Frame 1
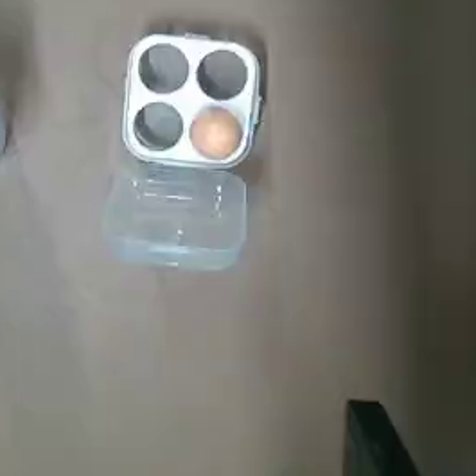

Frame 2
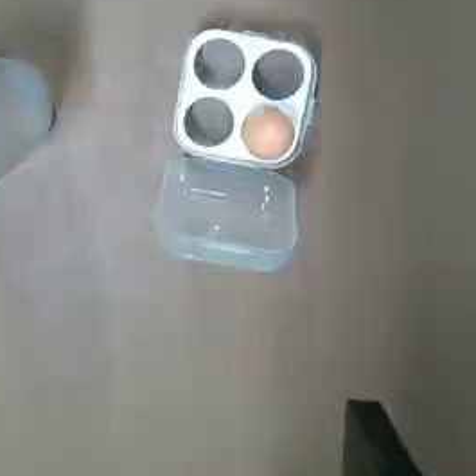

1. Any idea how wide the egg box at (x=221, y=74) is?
9.5 cm.
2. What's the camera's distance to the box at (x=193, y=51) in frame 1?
55.1 cm.
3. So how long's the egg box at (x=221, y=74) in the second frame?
18.4 cm.
